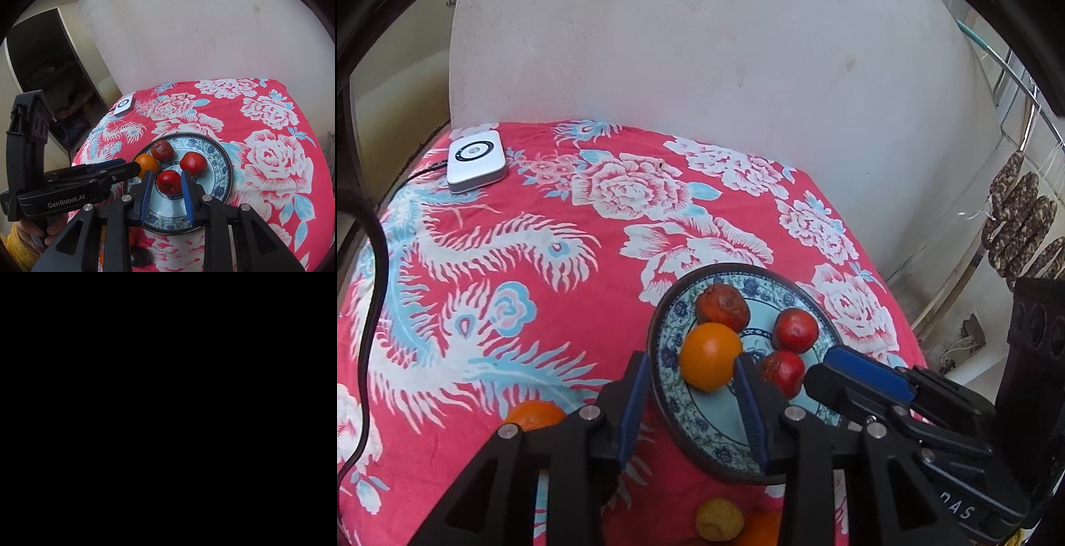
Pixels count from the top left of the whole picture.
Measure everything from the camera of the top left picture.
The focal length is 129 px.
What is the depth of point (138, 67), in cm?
37.2
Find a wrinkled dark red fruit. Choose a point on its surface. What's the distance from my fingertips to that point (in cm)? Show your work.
Where the fingertips would meet: at (168, 176), depth ≈ 12.9 cm
Wrinkled dark red fruit: at (162, 150), depth ≈ 17.4 cm
Forward = object depth - fingertip depth = 17.4 - 12.9 = 4.5 cm
Right of the fingertips ≈ -0.8 cm
Down from the fingertips ≈ -2.4 cm
Total distance = sqrt(forward^2 + right^2 + down^2) = sqrt(4.5^2 + (-0.8)^2 + (-2.4)^2) = 5.2 cm
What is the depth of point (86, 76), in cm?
112.5
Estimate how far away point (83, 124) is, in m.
1.58
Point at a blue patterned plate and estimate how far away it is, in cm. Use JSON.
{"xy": [222, 184], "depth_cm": 13.4}
